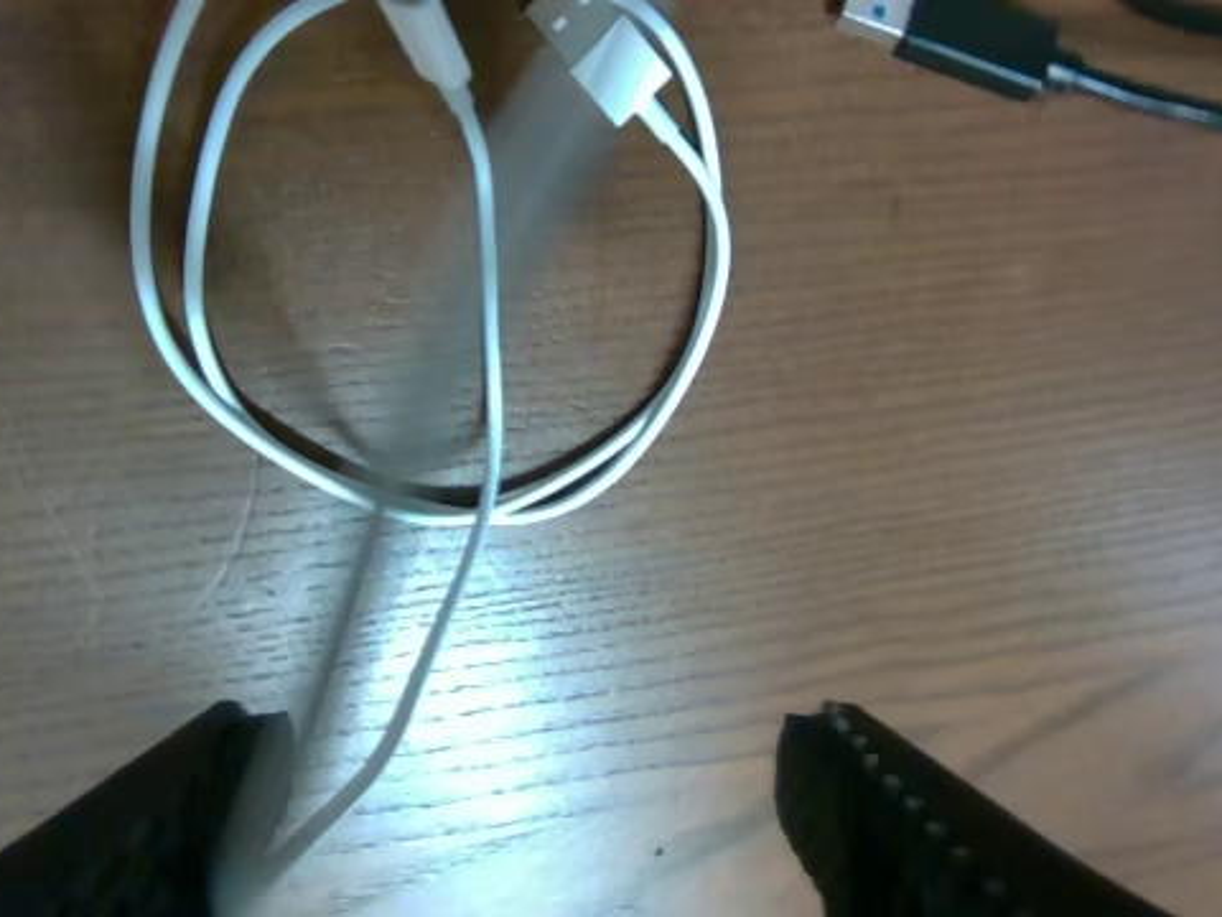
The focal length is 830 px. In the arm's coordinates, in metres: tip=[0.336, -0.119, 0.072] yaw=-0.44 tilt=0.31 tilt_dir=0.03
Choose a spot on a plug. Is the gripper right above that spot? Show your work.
Plug: pixel (619, 67)
Spot straight below the gripper: (424, 501)
Error right in the picture ≈ 0.036 m
Error up in the picture ≈ 0.082 m
Picture right, in the arm's axes = (cos(yaw), sin(yaw)) = (cos(-0.44), sin(-0.44)) = (0.905, -0.426)
Picture up, in the arm's axes = (-sin(yaw), cos(yaw)) = (0.426, 0.905)
Move = error right * picture right + error up * picture up = 0.036 * (0.905, -0.426) + 0.082 * (0.426, 0.905) = (0.068, 0.059) m
Goal = tip + move = (0.336, -0.119) + (0.068, 0.059) = (0.404, -0.060) m
Length of the move = sqrt(0.068^2 + 0.059^2) = 0.090 m
Lined up (within 0.02 m)? 0.090 >= 0.02, so no
